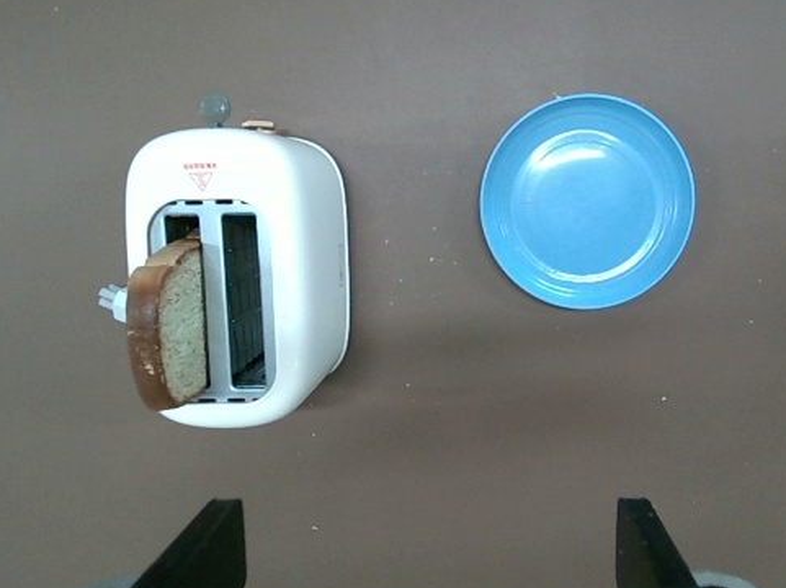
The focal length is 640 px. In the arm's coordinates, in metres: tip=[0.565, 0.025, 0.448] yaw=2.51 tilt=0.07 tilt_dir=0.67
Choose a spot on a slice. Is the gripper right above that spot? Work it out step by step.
Slice: at (164, 294)
Where the gripper would land: (471, 266)
Offset right in the picture ≈ -0.189 m
Offset up in the picture ≈ 0.016 m (as if seen from straight overhead; perspective puts the point's pixel below the landing spot)
Picture right, in the arm's axes = (cos(yaw), sin(yaw)) = (cos(2.51), sin(2.51)) = (-0.807, 0.590)
Picture up, in the arm's axes = (-sin(yaw), cos(yaw)) = (-0.590, -0.807)
Move = offset right × picture right + offset up × picture up = -0.189 × (-0.807, 0.590) + 0.016 × (-0.590, -0.807) = (0.143, -0.124) m
Target = tip + move = (0.565, 0.025) + (0.143, -0.124) = (0.708, -0.099) m
Length of the move = √(0.143² + (-0.124)²) = 0.189 m
Lined up (within 0.02 m)? 0.189 ≥ 0.02, so no
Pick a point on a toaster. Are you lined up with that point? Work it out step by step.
Toaster: at (259, 191)
Where the gripper would land: (471, 266)
Offset right in the picture ≈ -0.145 m
Offset up in the picture ≈ 0.078 m
Picture right, in the arm's axes = (cos(yaw), sin(yaw)) = (cos(2.51), sin(2.51)) = (-0.807, 0.590)
Picture up, in the arm's axes = (-sin(yaw), cos(yaw)) = (-0.590, -0.807)
Move = offset right × picture right + offset up × picture up = -0.145 × (-0.807, 0.590) + 0.078 × (-0.590, -0.807) = (0.071, -0.148) m
Target = tip + move = (0.565, 0.025) + (0.071, -0.148) = (0.636, -0.123) m
Length of the move = √(0.071² + (-0.148)²) = 0.164 m
Lined up (within 0.02 m)? 0.164 ≥ 0.02, so no
